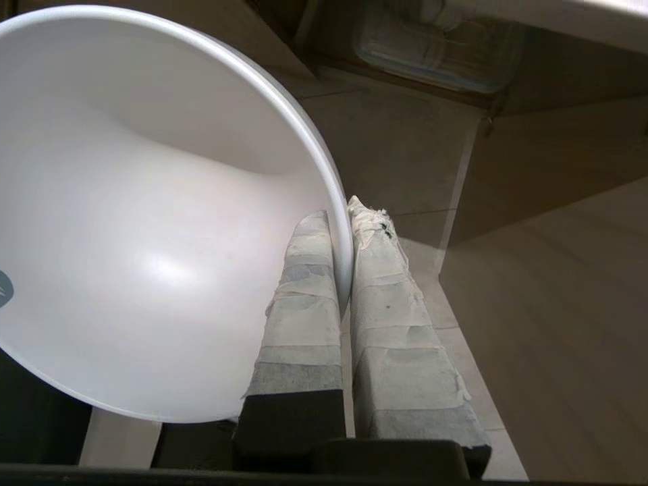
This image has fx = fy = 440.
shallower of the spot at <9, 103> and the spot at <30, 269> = The spot at <9, 103>
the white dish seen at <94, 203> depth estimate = 15.8 centimetres
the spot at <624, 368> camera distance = 37.6 centimetres
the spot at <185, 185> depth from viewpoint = 16.7 centimetres
